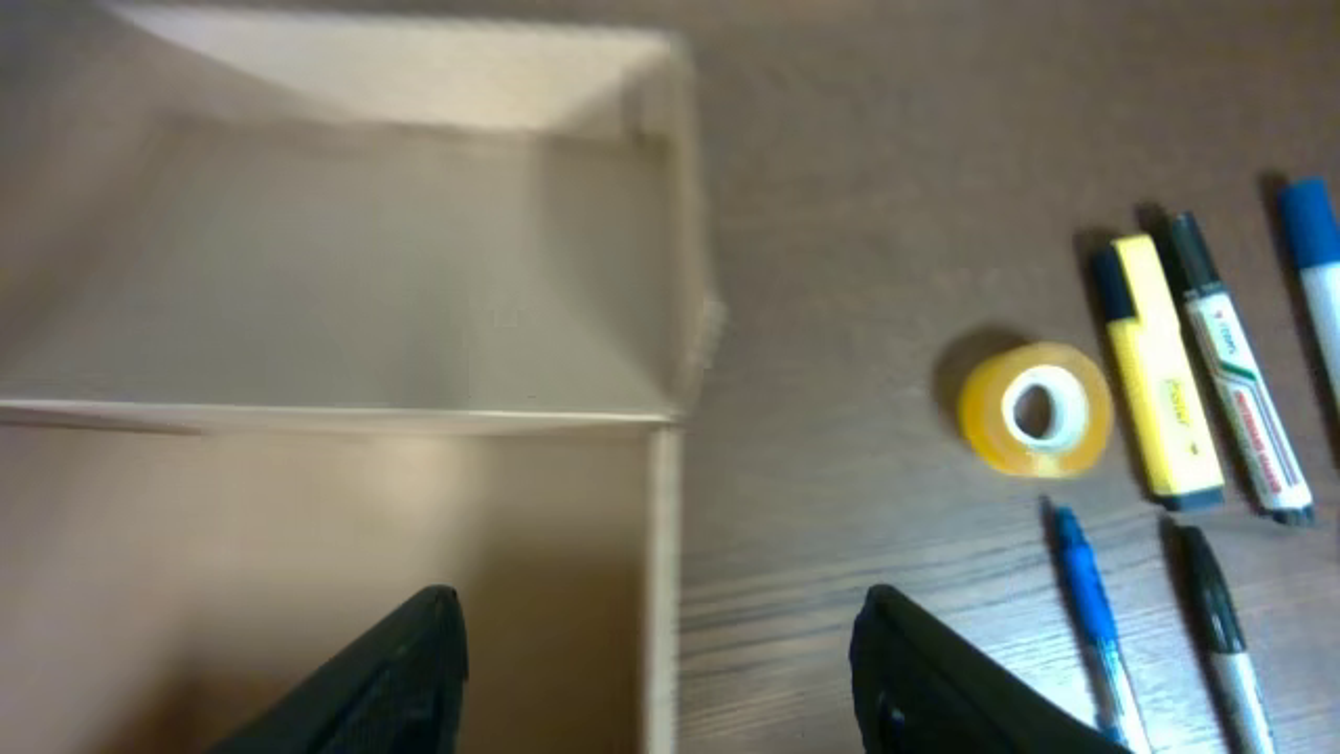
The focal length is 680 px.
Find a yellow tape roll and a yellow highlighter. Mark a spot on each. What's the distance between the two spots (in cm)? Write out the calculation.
Yellow tape roll: pixel (1050, 367), depth ~ 27.7 cm
Yellow highlighter: pixel (1184, 472), depth ~ 27.9 cm
Offset across the image ~ 7.2 cm
Depth offset = 27.9 - 27.7 = 0.2 cm
Straight-line distance = sqrt(offset across the image**2 + depth offset**2) = sqrt(7.2**2 + 0.2**2) = 7.2 cm
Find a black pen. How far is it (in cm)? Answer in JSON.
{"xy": [1207, 587], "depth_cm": 27.9}
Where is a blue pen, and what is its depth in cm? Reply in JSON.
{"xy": [1119, 713], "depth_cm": 28.0}
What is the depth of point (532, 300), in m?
0.210
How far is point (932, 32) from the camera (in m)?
0.312
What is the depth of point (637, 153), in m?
0.258
